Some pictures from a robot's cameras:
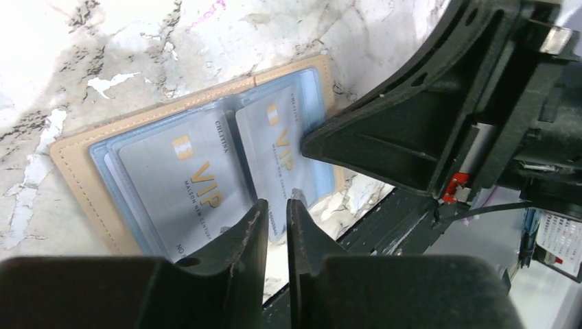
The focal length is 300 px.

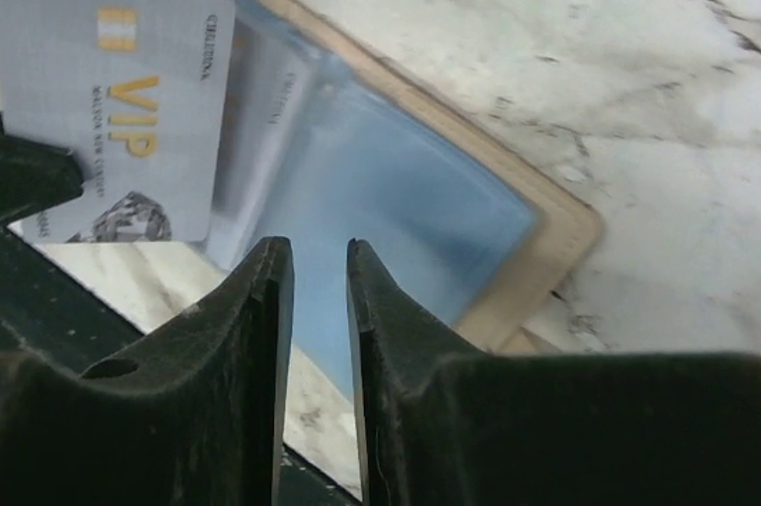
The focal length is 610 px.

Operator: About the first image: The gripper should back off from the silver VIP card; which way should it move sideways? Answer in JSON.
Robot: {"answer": "right"}
